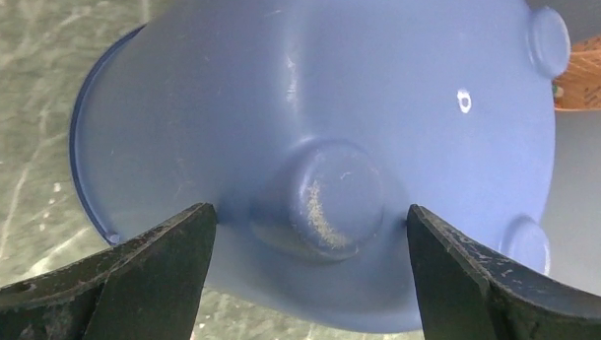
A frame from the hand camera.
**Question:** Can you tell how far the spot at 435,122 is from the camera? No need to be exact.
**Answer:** 17 cm

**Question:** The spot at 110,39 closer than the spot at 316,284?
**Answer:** no

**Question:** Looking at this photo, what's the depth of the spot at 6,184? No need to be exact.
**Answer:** 32 cm

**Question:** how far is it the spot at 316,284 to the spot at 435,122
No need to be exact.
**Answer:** 8 cm

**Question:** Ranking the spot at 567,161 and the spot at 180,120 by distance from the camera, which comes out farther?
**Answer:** the spot at 567,161

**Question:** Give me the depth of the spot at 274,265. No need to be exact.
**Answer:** 15 cm

